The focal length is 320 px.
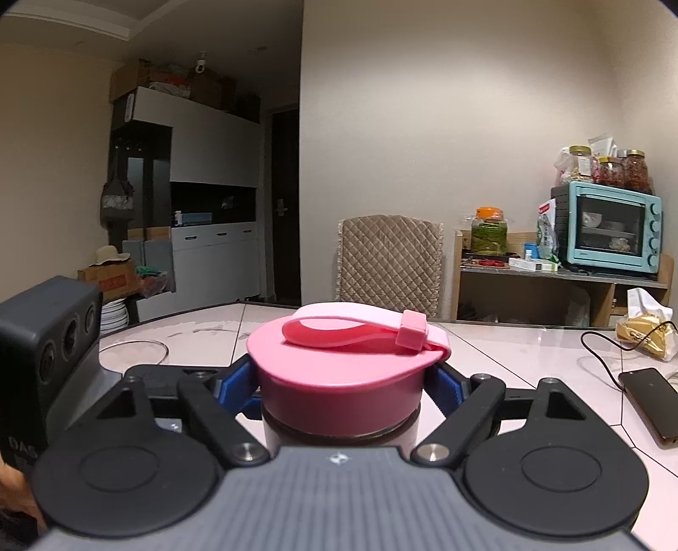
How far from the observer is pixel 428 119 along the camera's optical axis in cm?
119.0

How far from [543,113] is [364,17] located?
978 mm

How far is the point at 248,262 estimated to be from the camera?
9.848 feet

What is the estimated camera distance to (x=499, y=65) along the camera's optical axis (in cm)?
101.0

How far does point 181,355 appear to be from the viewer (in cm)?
43.5

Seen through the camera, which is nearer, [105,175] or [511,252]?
[511,252]

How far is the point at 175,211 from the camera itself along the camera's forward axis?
2.248m

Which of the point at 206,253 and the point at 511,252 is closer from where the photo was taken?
the point at 511,252

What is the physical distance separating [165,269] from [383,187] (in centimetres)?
173.8

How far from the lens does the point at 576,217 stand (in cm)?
82.6

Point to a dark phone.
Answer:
[648,403]

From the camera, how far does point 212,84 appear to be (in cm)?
213.3

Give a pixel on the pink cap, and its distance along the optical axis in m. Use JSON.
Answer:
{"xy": [339, 382], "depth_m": 0.105}

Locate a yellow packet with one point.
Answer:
[640, 331]

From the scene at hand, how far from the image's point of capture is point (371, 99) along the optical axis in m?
1.253

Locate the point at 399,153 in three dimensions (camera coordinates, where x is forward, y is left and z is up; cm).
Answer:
(126.8, -25.5, 57.5)

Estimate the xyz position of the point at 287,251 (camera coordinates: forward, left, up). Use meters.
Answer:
(3.210, 0.547, 0.356)

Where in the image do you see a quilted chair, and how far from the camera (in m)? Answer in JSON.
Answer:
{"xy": [390, 263], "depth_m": 1.221}

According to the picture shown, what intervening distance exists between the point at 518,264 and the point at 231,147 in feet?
8.480

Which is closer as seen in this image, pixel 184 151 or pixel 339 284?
pixel 339 284

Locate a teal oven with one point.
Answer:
(610,229)

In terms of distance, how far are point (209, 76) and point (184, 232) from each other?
4.505 ft
